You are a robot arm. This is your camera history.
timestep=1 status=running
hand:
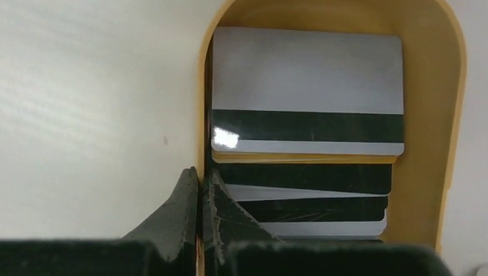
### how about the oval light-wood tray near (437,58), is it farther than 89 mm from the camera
Yep.

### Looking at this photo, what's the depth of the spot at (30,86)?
151 mm.

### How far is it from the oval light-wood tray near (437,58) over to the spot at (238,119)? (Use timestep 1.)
88 mm.

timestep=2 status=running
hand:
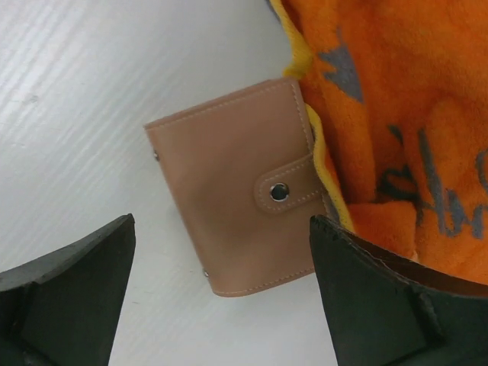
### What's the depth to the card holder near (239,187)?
168 mm.

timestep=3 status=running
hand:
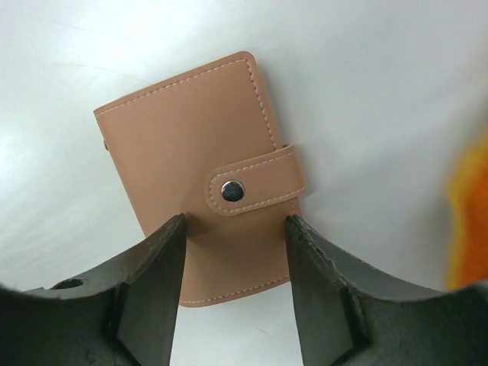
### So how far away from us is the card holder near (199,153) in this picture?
144 mm.

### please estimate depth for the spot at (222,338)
187 mm.

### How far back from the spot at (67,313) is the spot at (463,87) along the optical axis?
94 mm.

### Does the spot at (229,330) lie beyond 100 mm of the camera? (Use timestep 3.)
Yep.

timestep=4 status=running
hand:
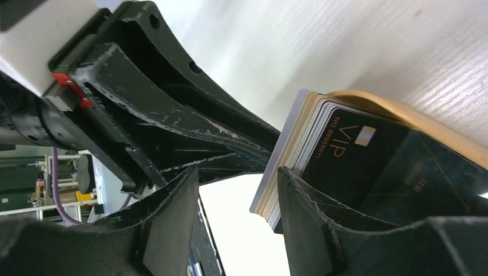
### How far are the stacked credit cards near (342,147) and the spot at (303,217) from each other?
60 mm.

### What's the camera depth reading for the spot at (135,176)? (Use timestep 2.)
180 mm.

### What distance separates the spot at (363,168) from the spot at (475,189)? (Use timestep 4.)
48 mm.

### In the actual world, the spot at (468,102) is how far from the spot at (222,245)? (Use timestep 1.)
186 mm.

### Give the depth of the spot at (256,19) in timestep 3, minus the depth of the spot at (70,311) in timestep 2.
59 mm.

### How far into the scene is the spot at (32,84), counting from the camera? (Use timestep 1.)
151 mm.

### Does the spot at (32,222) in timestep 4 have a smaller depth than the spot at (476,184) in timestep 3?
Yep.

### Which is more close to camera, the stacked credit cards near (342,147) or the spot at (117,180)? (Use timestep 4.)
The stacked credit cards near (342,147).

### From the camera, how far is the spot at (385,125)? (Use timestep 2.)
169 mm.

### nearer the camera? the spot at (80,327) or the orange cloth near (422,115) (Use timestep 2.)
The spot at (80,327).

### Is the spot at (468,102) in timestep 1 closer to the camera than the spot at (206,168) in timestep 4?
Nope.

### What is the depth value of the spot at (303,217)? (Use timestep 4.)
89 mm.

